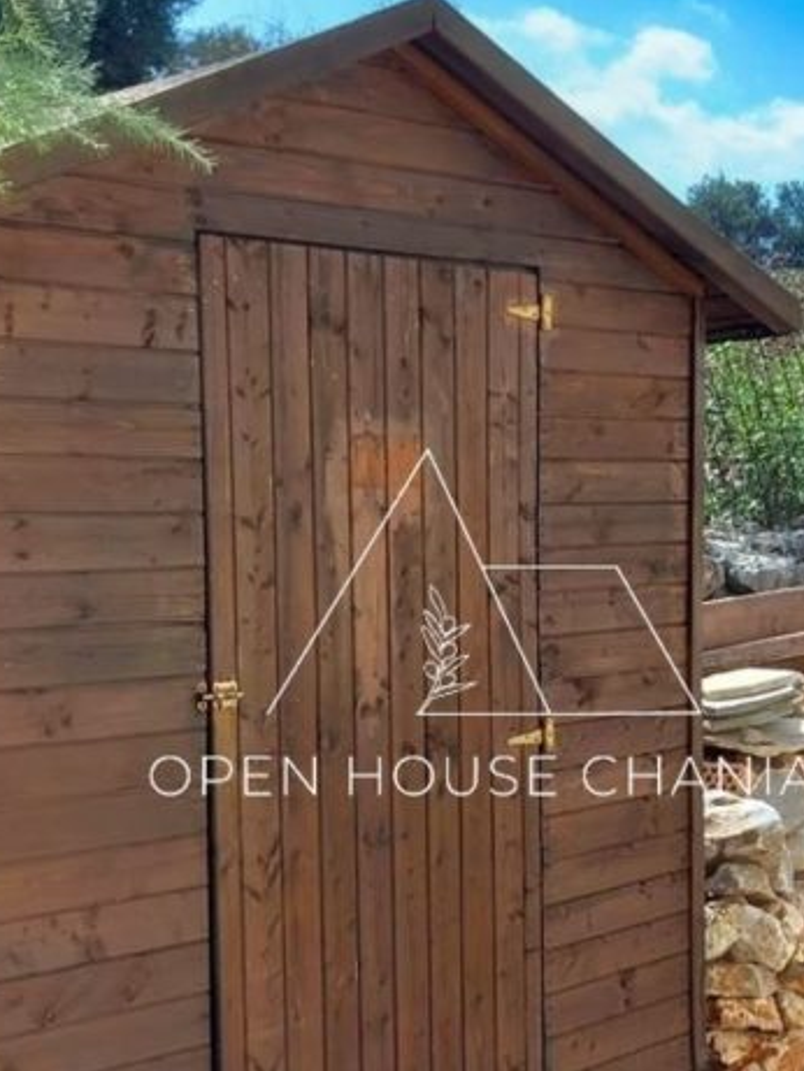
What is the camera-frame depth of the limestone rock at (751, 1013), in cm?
467.2
